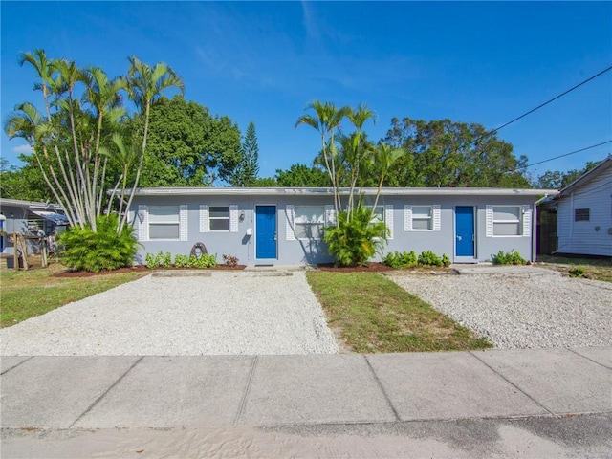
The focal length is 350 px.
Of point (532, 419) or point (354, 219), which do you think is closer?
point (532, 419)

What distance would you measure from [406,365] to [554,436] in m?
1.40

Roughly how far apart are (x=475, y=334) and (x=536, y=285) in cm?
485

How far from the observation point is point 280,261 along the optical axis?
11789 mm

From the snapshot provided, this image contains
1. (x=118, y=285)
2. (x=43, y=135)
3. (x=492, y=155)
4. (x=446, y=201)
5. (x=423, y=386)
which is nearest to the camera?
(x=423, y=386)

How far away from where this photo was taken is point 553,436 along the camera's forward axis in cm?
255

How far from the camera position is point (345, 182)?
45.1 feet

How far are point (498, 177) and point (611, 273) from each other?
19974mm

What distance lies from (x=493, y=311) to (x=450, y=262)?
6314mm

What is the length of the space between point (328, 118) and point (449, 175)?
56.2 ft

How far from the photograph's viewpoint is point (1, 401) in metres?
3.04

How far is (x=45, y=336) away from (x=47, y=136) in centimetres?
808

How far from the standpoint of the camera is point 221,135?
92.6 ft

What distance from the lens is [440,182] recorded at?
24.2 meters

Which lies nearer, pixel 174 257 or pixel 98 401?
pixel 98 401

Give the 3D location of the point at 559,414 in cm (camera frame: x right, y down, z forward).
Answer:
(205, 150, 283)

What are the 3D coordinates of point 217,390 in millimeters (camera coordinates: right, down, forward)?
(-814, 1483, 3221)

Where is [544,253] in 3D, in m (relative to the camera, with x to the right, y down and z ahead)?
(11.76, 1.20, 17.25)

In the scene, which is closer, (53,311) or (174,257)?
(53,311)

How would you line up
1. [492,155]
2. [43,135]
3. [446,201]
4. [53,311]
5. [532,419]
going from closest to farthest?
1. [532,419]
2. [53,311]
3. [43,135]
4. [446,201]
5. [492,155]

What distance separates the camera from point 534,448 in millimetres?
2418

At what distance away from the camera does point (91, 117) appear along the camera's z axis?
34.2ft

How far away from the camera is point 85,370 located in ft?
12.0
